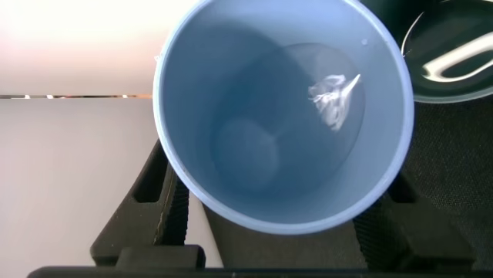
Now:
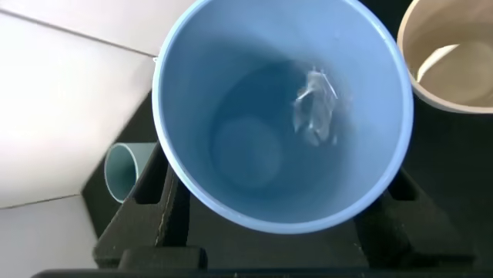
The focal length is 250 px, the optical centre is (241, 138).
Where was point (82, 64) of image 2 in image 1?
out of view
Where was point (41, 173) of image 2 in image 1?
[117, 43]
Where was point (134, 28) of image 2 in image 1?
out of view
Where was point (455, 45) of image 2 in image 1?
out of view
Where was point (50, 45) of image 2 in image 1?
out of view
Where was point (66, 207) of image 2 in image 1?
[142, 107]
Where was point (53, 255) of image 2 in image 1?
[132, 172]
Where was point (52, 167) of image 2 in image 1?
[133, 36]
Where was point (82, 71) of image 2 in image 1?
out of view
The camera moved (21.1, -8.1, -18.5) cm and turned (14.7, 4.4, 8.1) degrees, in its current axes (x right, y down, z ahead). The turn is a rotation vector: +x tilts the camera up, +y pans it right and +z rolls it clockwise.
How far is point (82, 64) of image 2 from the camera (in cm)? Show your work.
Same point in image 1: out of view, so can't triangulate
Depth by eye ≈ 36.1 cm
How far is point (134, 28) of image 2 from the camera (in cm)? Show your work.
Same point in image 1: out of view, so can't triangulate
Depth by eye ≈ 35.5 cm
